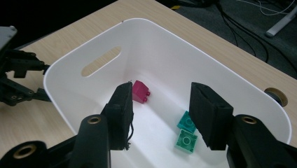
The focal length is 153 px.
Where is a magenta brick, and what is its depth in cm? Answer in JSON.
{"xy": [141, 91], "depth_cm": 30.9}
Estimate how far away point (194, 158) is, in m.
0.27
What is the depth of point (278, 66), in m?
1.23
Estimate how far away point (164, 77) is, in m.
0.32
